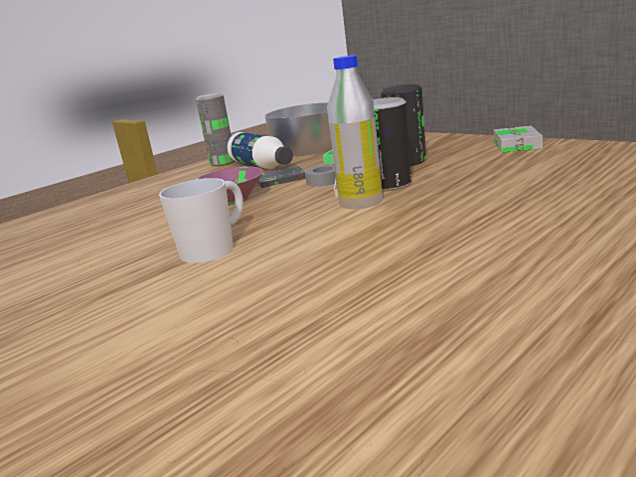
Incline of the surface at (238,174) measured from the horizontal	51 deg
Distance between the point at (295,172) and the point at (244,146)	0.146 m
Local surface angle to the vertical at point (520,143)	1 deg
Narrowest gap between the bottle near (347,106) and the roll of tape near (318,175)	0.078 m
